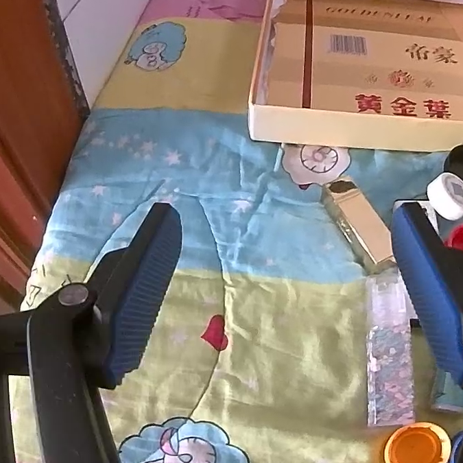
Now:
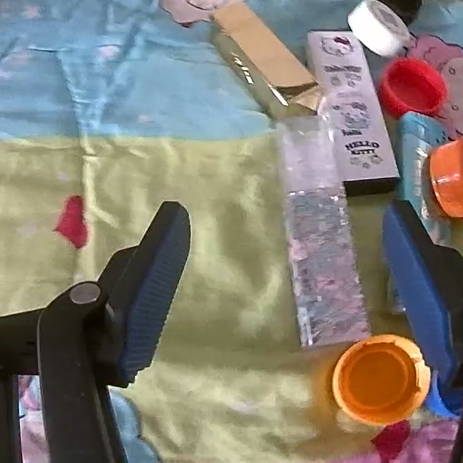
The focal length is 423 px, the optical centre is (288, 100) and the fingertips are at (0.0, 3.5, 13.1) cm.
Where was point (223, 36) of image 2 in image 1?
[331, 201]
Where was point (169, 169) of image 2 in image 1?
[288, 301]
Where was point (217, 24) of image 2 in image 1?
[327, 190]
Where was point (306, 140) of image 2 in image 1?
[388, 290]
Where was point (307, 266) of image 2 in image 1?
[379, 375]
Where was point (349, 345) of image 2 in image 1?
[399, 427]
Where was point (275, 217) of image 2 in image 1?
[360, 339]
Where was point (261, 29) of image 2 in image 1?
[360, 200]
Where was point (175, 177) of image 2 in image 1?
[292, 308]
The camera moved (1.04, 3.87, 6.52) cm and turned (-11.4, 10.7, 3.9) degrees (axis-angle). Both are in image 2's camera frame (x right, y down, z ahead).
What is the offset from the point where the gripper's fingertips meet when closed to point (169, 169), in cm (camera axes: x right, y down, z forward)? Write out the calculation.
In image 1: (288, 301)
Lens distortion: too large to triangulate
Depth by eye ≈ 15.0 cm
Right of the camera ≈ -4.4 cm
Down from the camera ≈ 2.5 cm
Offset = (right, down, depth) - fingertips = (-4.4, 2.5, 15.0) - (0.0, 3.5, 13.1) = (-4.4, -1.0, 1.9) cm
Between the fingers? no
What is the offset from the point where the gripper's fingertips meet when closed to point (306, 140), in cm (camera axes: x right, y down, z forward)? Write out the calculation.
In image 1: (388, 290)
Lens distortion: too large to triangulate
Depth by eye ≈ 15.0 cm
Right of the camera = (x - centre x) · depth / focal length = (306 - 288) · 15.0 / 423 = 0.6 cm
Down from the camera = (y - centre y) · depth / focal length = (140 - 100) · 15.0 / 423 = 1.4 cm
Offset = (right, down, depth) - fingertips = (0.6, 1.4, 15.0) - (0.0, 3.5, 13.1) = (0.6, -2.1, 1.9) cm
Between the fingers? no
